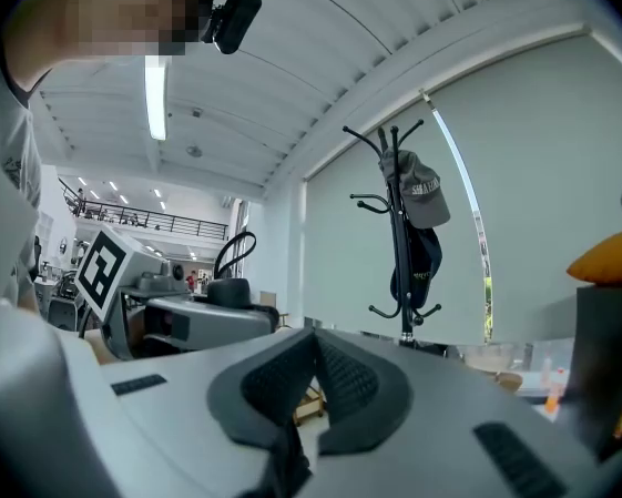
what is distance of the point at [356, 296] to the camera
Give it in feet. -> It's roughly 4.4 feet from the lens.
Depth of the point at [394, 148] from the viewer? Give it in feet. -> The depth is 1.2 feet.
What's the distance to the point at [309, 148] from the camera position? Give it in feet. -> About 6.2 feet.
